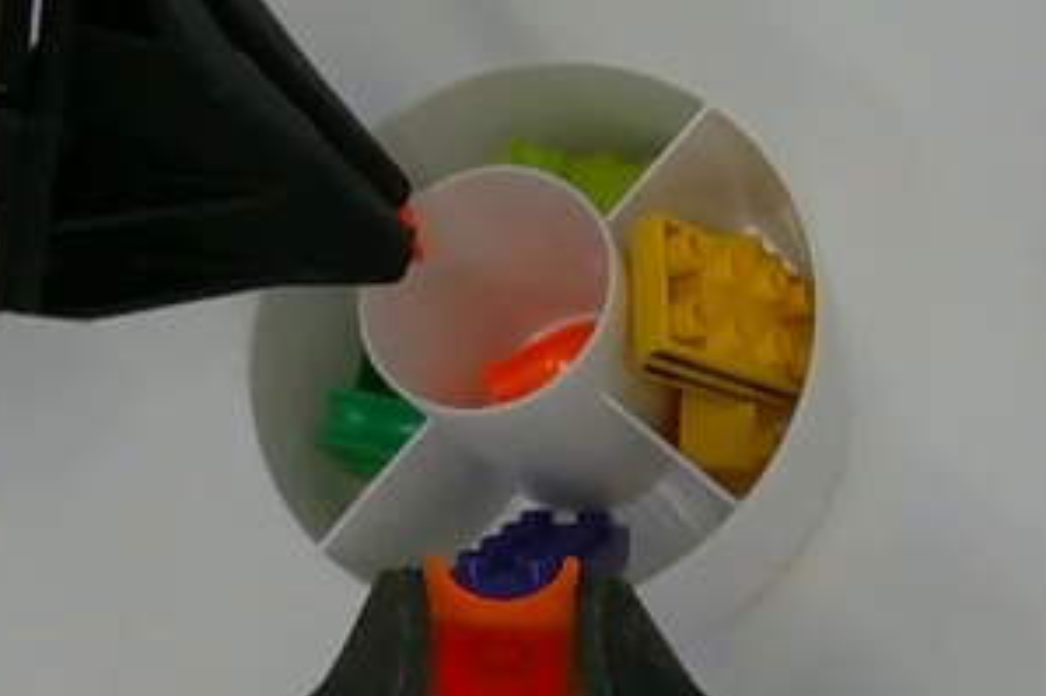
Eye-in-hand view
From the camera's view, which side of the orange lego @ 498,648 should you push, right or left, to slide it away from the yellow lego @ 715,302? Answer: Right.
If the orange lego @ 498,648 shifted slightly left in the frame, would the horizontal distance between the orange lego @ 498,648 and the yellow lego @ 715,302 shrink? Answer: No.
Printing this photo line by line beginning at the top, would the yellow lego @ 715,302 start printing earlier than the orange lego @ 498,648? Answer: Yes.
If a photographer sorted just the blue lego @ 529,547 and the orange lego @ 498,648 into near and far layers, would the orange lego @ 498,648 go in the background or the foreground? Answer: The foreground.
